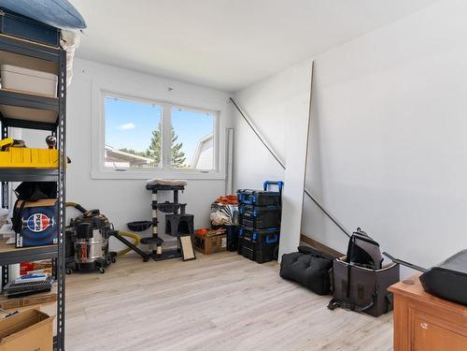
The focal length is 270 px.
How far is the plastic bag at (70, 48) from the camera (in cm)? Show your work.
Opposite edges: (71, 30), (67, 86)
True size ≈ 32.8 cm
Size in the image = √((71 - 67)² + (86 - 30)²) = 56 px
Depth = focal length × true size / size in the image = 270 × 32.8 / 56 = 158.1 cm
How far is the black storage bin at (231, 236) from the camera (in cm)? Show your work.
Opposite edges: (232, 224), (232, 251)
True size ≈ 40.1 cm
Size in the image = 251 - 224 = 27 px
Depth = focal length × true size / size in the image = 270 × 40.1 / 27 = 401.0 cm
